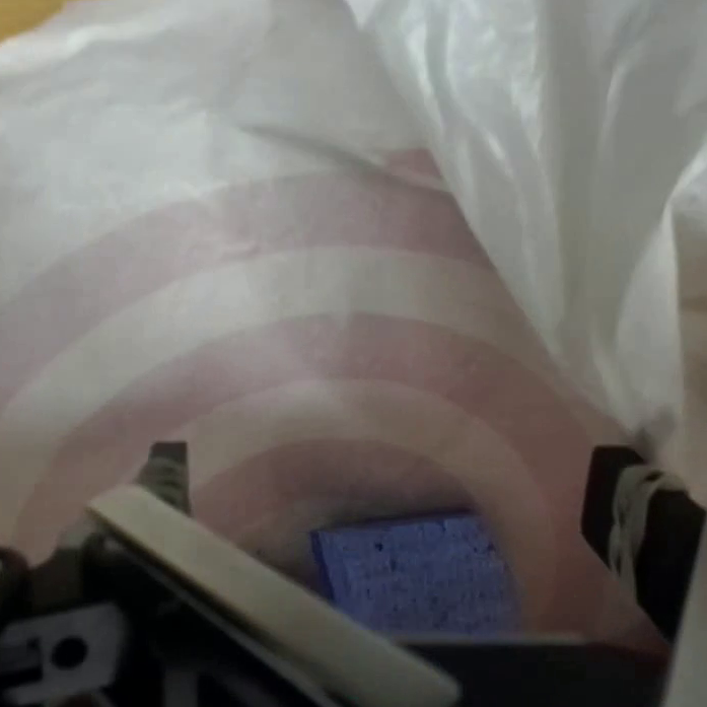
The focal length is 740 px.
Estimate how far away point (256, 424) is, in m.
0.24
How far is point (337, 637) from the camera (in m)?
0.09
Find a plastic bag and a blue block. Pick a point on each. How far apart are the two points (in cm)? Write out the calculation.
Plastic bag: at (245, 99), depth ≈ 20.0 cm
Blue block: at (417, 575), depth ≈ 23.8 cm
Offset in the image plane ≈ 14.9 cm
Depth offset = 23.8 − 20.0 = 3.8 cm
Total distance = √(offset in the image plane² + depth offset²) = √(14.9² + 3.8²) = 15.4 cm
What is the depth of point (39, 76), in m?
0.19
